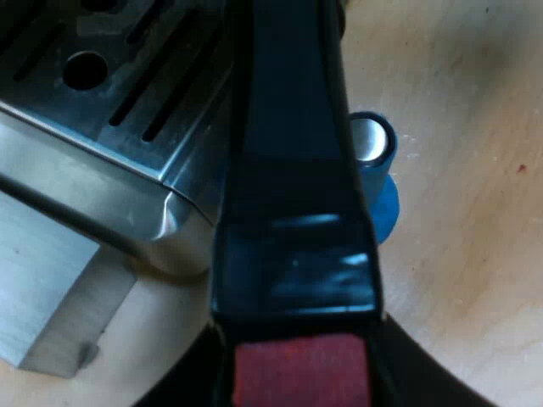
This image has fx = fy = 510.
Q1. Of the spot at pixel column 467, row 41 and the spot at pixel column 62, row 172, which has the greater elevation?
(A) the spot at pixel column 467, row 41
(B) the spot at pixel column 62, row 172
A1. B

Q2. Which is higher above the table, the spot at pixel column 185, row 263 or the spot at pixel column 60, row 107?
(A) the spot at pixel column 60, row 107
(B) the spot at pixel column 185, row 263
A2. A

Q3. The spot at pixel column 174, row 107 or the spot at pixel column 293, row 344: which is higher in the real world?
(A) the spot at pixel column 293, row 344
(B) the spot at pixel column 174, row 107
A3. A

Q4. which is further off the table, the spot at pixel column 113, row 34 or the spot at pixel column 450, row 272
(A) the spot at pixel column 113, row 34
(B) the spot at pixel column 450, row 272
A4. A

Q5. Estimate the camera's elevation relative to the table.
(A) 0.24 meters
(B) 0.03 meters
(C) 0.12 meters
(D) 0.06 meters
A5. A

